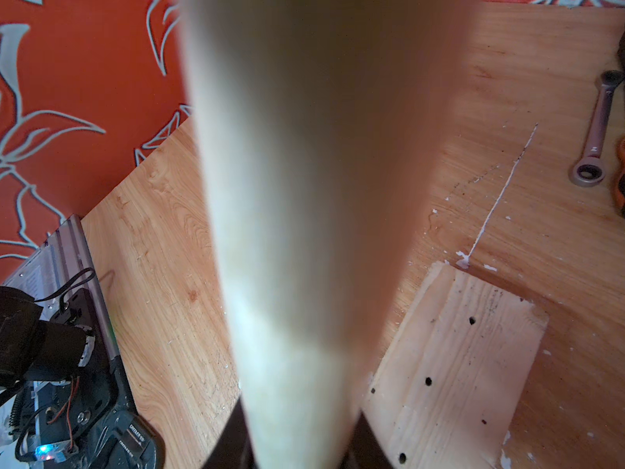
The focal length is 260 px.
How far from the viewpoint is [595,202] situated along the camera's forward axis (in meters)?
0.249

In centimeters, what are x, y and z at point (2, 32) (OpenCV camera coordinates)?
(-45.7, -27.7, 35.2)

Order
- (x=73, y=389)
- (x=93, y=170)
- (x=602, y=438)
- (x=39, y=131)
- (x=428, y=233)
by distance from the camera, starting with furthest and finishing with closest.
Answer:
1. (x=93, y=170)
2. (x=39, y=131)
3. (x=73, y=389)
4. (x=428, y=233)
5. (x=602, y=438)

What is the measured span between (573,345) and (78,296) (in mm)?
588

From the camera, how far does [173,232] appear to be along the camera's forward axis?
15.87 inches

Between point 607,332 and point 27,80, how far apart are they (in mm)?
765

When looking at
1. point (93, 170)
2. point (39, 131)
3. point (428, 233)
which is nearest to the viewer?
point (428, 233)

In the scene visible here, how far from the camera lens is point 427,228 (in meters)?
0.284

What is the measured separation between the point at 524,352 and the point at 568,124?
24.3 centimetres

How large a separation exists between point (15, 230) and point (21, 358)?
14.06 inches

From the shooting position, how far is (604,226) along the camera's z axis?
240mm

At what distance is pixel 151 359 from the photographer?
31.3 cm

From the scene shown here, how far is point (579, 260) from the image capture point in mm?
234

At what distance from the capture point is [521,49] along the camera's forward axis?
1.153 ft

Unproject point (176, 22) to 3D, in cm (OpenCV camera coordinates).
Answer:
(-26.5, -38.3, 48.6)

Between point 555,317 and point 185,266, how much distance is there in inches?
15.71

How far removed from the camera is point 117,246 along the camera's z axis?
0.430m

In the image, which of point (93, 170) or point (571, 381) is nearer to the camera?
point (571, 381)

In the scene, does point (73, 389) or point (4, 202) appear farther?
point (4, 202)

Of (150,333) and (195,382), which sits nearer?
(195,382)

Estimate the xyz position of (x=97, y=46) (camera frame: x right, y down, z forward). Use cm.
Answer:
(-37.5, -30.6, 42.8)

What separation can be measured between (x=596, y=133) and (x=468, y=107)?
0.119 m

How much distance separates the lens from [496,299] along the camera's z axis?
0.203 metres
